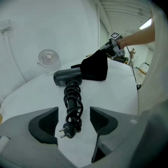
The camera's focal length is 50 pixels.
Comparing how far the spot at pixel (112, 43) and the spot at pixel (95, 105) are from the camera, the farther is the spot at pixel (112, 43).
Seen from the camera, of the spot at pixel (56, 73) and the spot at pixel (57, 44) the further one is the spot at pixel (57, 44).
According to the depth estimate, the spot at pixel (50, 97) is 17.6 centimeters from the camera.
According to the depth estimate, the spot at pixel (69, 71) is 19.9 centimeters from the camera.
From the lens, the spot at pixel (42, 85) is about 22.9 centimeters away.
